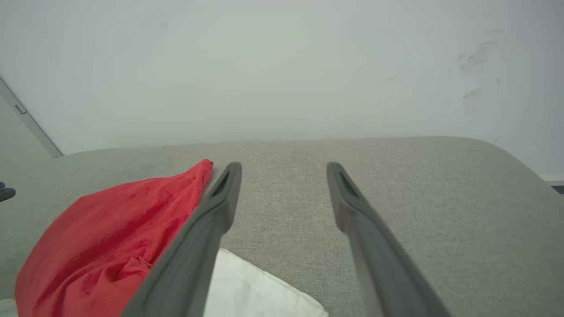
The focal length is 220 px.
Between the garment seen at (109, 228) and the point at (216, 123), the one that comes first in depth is the garment seen at (109, 228).
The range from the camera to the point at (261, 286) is 8.6 in.
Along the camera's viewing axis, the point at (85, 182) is 16.7 in out.
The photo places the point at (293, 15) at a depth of 18.8 in.
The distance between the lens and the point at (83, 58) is 23.1 in.
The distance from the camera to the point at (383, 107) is 22.6 in.
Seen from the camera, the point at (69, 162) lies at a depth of 20.5 in.
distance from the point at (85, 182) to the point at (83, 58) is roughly 16.0 in
